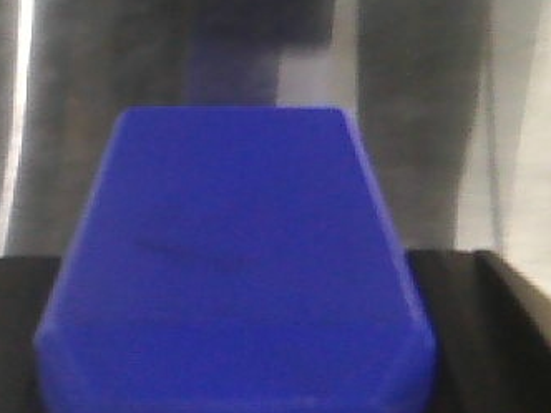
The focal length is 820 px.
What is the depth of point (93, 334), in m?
0.09
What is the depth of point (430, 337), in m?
0.09
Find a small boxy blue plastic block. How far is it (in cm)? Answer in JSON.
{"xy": [236, 340], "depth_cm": 9.1}
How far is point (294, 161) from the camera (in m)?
0.13
